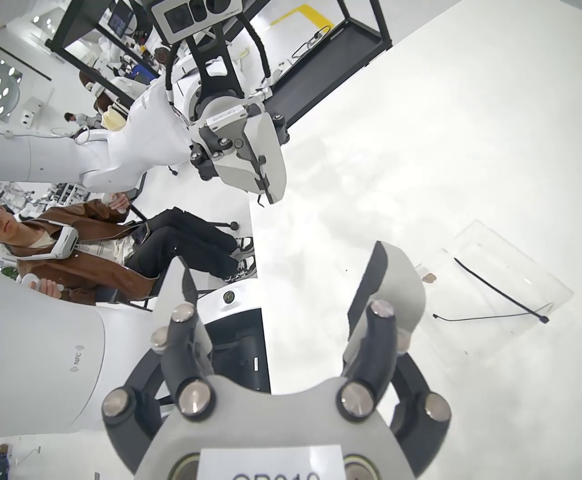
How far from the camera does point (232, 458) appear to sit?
49 mm

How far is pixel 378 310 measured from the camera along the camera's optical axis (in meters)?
0.076

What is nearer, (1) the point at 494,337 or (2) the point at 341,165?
(1) the point at 494,337

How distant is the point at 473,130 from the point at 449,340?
0.256m

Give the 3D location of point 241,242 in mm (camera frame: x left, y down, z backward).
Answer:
(223, 26, -1151)

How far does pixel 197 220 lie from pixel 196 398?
1001mm

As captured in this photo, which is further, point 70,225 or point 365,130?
point 70,225

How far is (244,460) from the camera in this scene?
0.049 metres

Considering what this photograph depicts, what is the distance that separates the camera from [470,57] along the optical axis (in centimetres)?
28.8

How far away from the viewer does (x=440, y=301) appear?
0.728 ft

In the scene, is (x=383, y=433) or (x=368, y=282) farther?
(x=368, y=282)

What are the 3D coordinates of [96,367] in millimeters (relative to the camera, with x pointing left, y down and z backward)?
(299, 204, -333)

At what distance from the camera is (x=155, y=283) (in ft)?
3.371

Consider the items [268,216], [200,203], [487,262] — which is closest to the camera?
[487,262]

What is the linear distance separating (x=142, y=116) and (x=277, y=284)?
0.312 metres

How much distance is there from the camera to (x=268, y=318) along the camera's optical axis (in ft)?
1.146

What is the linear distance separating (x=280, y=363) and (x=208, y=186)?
1.770m

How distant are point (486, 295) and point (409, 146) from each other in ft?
0.702

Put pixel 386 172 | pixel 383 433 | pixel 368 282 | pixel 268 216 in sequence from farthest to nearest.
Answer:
pixel 268 216
pixel 386 172
pixel 368 282
pixel 383 433

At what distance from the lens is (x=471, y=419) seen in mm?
175

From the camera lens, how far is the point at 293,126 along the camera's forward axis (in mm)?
483

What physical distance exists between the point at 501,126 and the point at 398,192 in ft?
0.471

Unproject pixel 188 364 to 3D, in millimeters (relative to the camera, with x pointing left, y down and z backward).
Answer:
(29, 38, -66)
